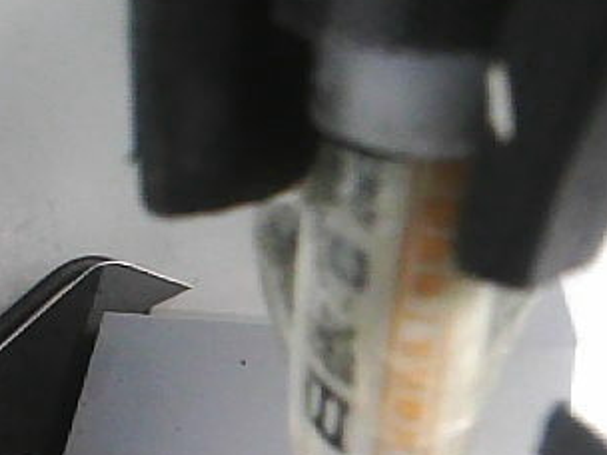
front-most of the spot at pixel <28, 178>, the spot at pixel <288, 18>: the spot at pixel <288, 18>
front-most of the spot at pixel <502, 292>, the spot at pixel <78, 186>: the spot at pixel <502, 292>
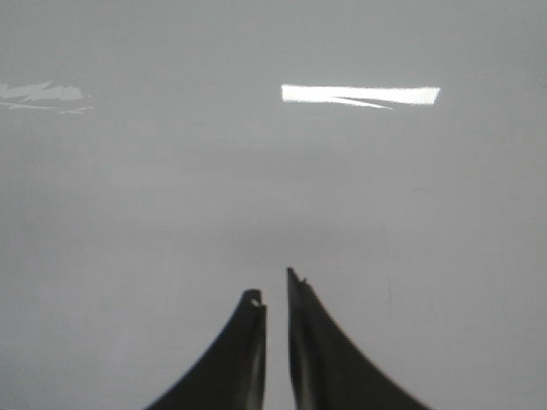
front-most of the spot at pixel <536, 92>, the spot at pixel <173, 363>: the spot at pixel <536, 92>
